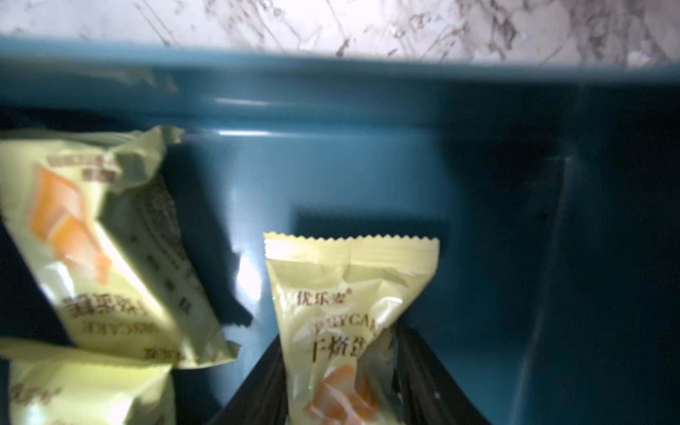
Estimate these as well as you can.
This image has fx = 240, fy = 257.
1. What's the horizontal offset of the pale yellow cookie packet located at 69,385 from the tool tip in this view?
left 0.074 m
